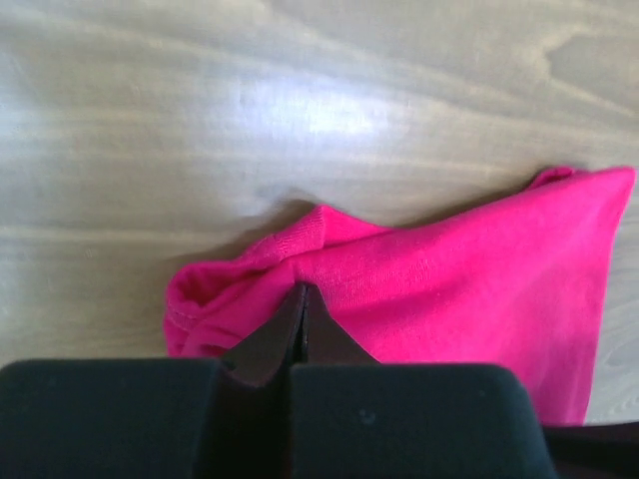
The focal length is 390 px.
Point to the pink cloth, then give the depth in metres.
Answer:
(479, 279), 0.196 metres

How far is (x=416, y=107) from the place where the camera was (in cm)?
16.1

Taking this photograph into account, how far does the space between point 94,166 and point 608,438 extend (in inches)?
9.99

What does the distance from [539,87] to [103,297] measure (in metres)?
0.213

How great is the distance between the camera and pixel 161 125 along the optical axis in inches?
4.69

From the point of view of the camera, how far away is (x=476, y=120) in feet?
0.584

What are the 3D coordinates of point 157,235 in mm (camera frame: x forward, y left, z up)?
(129, 54, 3)

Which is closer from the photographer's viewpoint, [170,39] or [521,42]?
[170,39]

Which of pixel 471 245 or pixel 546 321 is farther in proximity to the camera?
pixel 546 321

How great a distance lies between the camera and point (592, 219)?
0.231m

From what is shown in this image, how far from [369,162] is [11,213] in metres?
0.120

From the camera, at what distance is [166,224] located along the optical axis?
12.9cm

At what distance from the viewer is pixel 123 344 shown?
5.30 inches

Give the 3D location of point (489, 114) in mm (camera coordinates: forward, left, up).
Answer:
(181, -78, 61)

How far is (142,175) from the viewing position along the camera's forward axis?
121 mm

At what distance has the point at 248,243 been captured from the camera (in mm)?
145

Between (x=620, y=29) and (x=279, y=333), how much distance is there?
24.3 cm

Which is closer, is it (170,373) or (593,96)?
(170,373)
